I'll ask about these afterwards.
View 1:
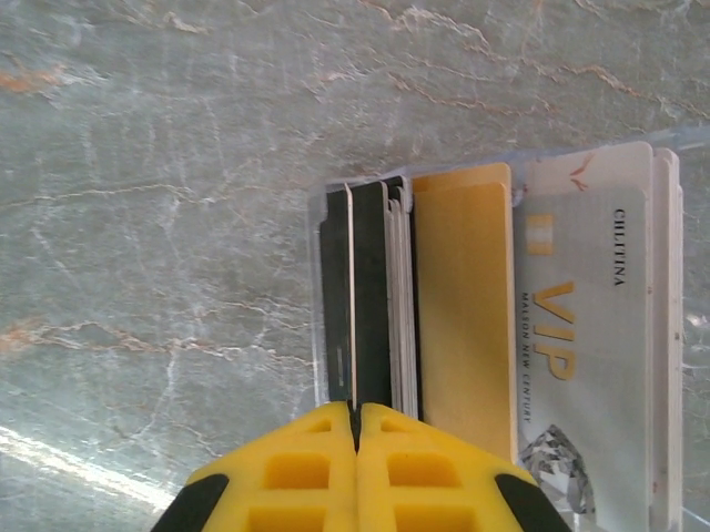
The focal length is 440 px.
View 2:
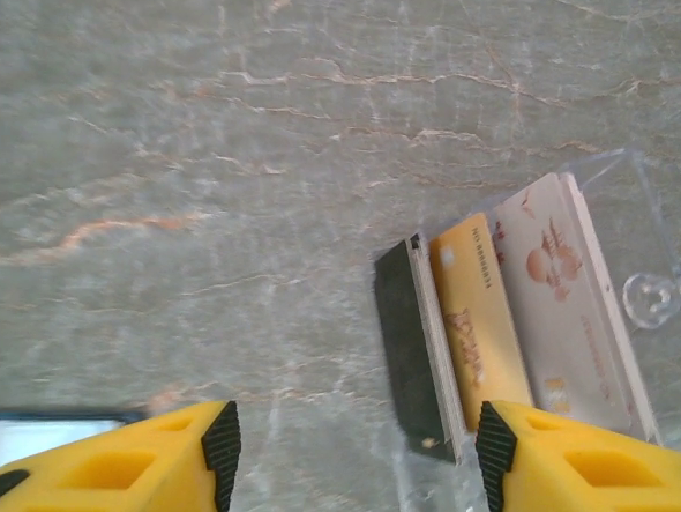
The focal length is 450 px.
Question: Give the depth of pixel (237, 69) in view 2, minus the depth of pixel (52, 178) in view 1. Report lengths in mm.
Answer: 124 mm.

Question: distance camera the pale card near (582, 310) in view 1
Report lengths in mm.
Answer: 108 mm.

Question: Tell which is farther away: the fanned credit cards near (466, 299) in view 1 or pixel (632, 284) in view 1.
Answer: The fanned credit cards near (466, 299) in view 1.

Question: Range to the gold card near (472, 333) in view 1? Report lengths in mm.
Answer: 125 mm.

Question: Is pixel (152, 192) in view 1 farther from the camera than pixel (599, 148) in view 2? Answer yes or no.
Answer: No.

